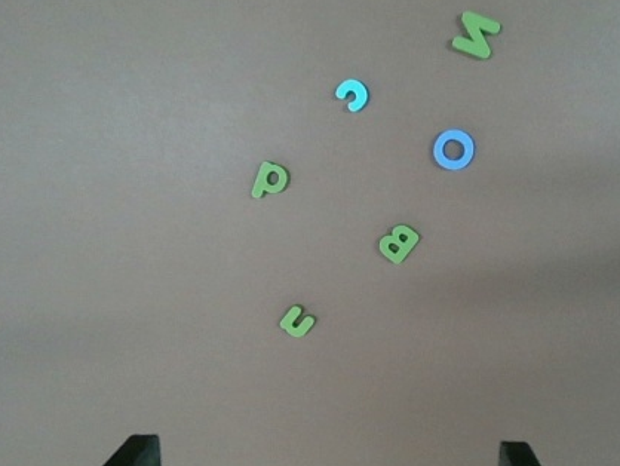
In camera coordinates, the spot at (x=255, y=54) has a depth of nineteen inches.
The depth of the spot at (x=607, y=376) is nineteen inches.
In camera coordinates, the spot at (x=327, y=186) has a depth of nineteen inches.
When the spot at (x=196, y=218) and the spot at (x=140, y=456) are compared by distance to the camera, the closer is the spot at (x=140, y=456).
